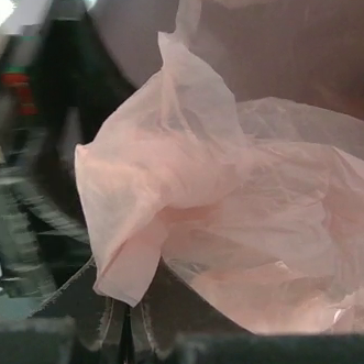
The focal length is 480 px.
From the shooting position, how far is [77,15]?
0.659 ft

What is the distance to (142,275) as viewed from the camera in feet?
0.32

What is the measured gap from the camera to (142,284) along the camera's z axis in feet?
0.30

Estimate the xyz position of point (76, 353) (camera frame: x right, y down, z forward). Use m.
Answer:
(-0.008, 0.014, 0.037)

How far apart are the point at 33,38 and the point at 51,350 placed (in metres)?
0.17

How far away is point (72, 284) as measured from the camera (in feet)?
0.30

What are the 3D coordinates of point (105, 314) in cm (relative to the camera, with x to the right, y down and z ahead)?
(-1.3, 2.2, 7.8)

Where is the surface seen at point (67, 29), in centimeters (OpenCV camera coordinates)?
(-5.0, -6.6, 20.1)

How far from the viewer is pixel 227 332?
0.243 ft

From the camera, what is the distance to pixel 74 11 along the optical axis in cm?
20.3

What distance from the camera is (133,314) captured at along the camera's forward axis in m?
0.08

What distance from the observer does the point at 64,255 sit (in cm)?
19.2

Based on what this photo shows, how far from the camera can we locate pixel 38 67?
18.1 centimetres
